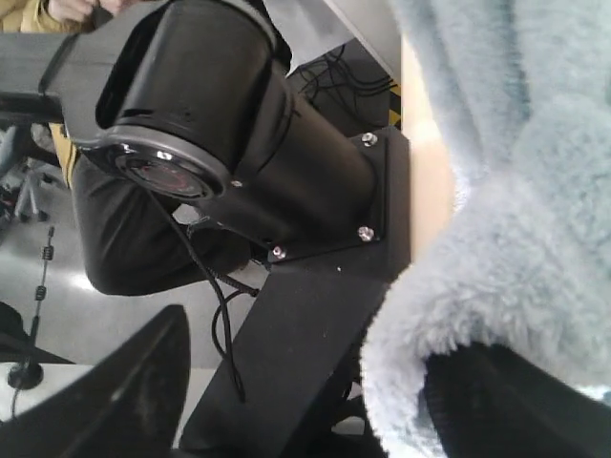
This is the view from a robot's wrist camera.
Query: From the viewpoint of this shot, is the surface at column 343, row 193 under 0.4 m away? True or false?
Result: true
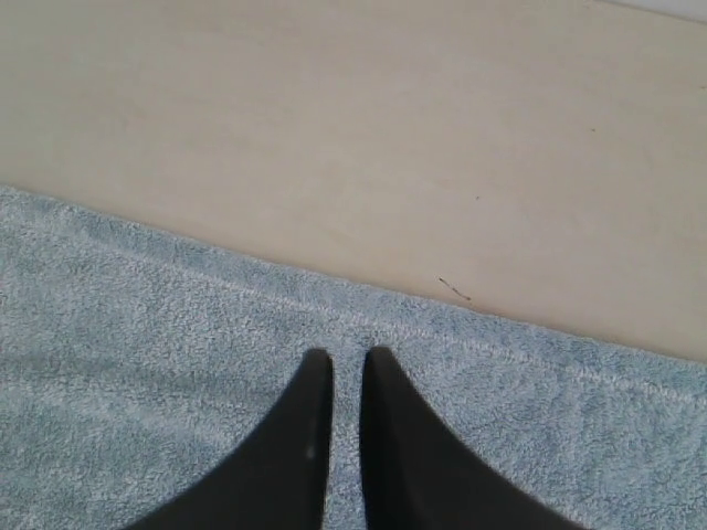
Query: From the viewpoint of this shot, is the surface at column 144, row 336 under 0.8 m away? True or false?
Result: true
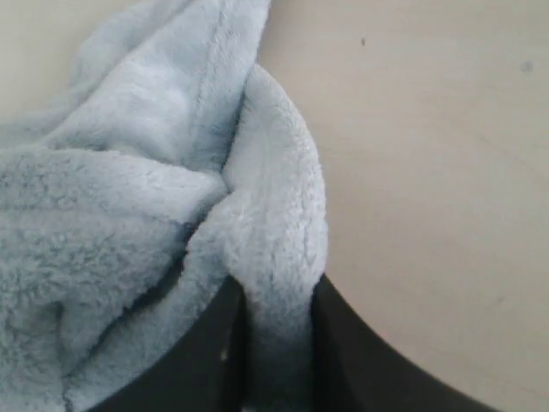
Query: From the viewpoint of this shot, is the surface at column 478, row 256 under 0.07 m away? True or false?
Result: false
